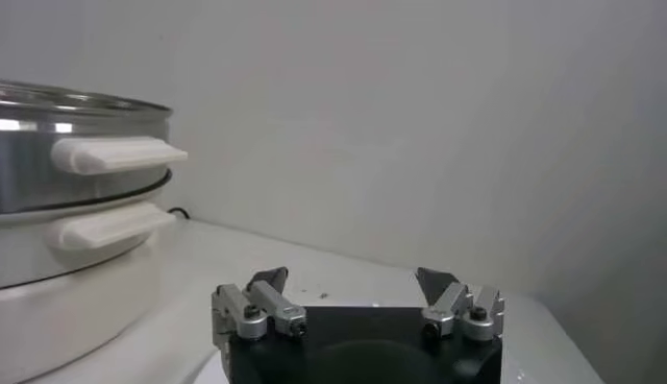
Q1. Distance of the point at x=266, y=120 from the lens (cm)? Digits only.
A1. 59.0

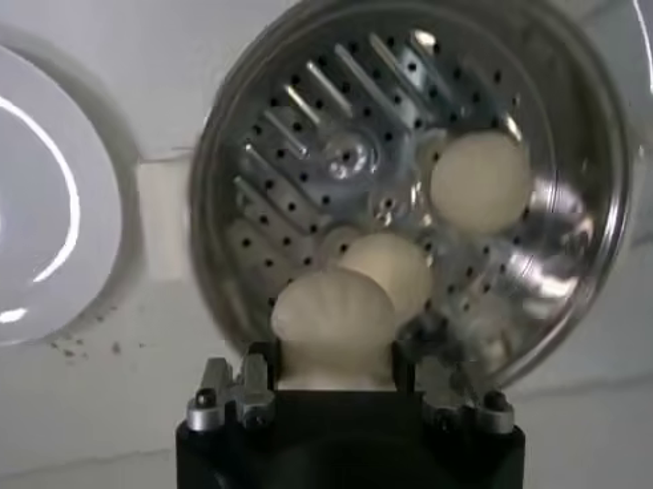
Q2. Distance of the point at x=609, y=339 from the lens (cm)? Digits only.
A2. 60.4

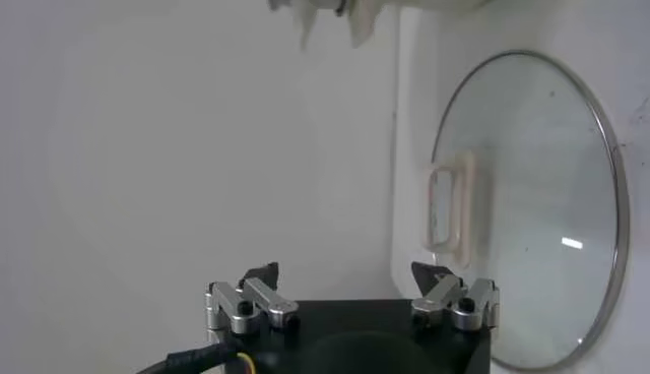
Q3. Distance of the point at x=7, y=113 from the lens (cm)? Digits only.
A3. 58.8

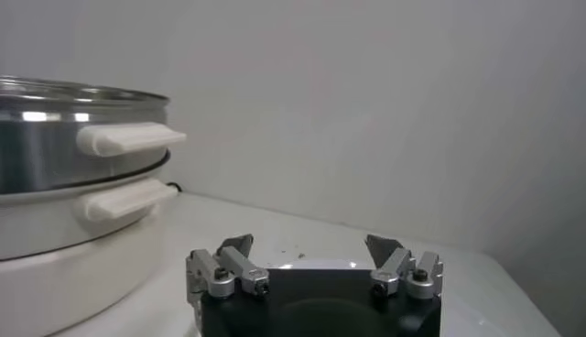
Q4. Distance of the point at x=526, y=93 from the lens (cm)? Digits only.
A4. 48.6

